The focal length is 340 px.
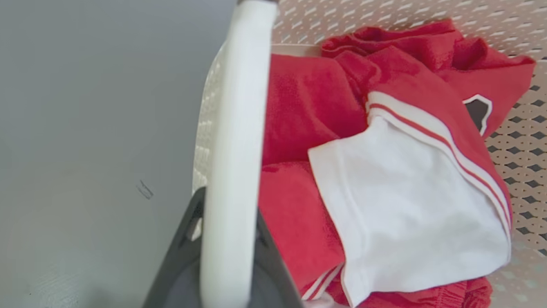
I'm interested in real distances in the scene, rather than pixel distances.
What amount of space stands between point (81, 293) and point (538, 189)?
1.382 ft

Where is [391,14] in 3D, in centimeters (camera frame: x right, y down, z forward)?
(6.5, -7.9, 21.0)

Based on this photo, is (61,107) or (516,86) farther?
(61,107)

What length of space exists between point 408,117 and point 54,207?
0.338m

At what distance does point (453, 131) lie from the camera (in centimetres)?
18.6

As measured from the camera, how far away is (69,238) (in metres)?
0.328

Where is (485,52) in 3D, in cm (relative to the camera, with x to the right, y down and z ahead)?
(11.8, -5.7, 21.6)

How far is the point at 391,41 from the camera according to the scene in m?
0.201

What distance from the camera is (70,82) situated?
326 millimetres

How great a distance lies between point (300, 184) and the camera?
0.163 meters

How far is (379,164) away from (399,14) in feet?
0.313

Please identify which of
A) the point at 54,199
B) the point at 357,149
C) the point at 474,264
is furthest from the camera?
the point at 54,199

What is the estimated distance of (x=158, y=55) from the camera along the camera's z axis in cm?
35.2

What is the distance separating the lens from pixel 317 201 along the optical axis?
165 millimetres

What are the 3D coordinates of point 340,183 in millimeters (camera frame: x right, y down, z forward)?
(31, 14, 166)

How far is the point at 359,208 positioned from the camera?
170mm

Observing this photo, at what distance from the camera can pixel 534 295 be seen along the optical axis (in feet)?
0.771

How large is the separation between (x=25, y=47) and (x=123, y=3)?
0.364 ft

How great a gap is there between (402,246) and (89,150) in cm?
30.7

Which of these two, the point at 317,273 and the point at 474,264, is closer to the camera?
the point at 317,273

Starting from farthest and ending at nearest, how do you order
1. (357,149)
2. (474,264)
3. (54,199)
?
(54,199) > (474,264) > (357,149)

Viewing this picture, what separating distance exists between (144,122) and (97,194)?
9.6 cm
